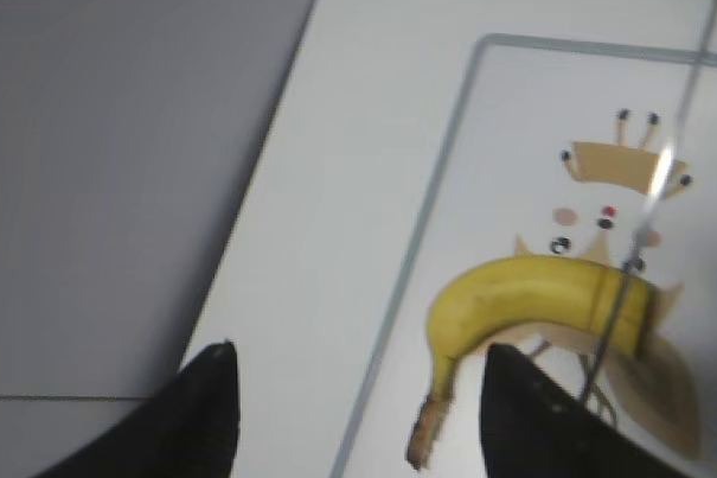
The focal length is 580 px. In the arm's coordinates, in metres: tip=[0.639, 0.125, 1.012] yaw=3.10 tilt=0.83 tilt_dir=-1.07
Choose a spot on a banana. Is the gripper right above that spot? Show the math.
Banana: at (503, 294)
Going straight down, the gripper lands at: (567, 416)
Offset right in the picture ≈ -0.021 m
Offset up in the picture ≈ 0.061 m
Picture right, in the arm's axes = (cos(yaw), sin(yaw)) = (cos(3.10), sin(3.10)) = (-0.999, 0.042)
Picture up, in the arm's axes = (-sin(yaw), cos(yaw)) = (-0.042, -0.999)
Move = offset right × picture right + offset up × picture up = -0.021 × (-0.999, 0.042) + 0.061 × (-0.042, -0.999) = (0.018, -0.062) m
Target = tip + move = (0.639, 0.125) + (0.018, -0.062) = (0.657, 0.063) m
Length of the move = √(0.018² + (-0.062)²) = 0.065 m
Lined up (within 0.02 m)? 0.065 ≥ 0.02, so no
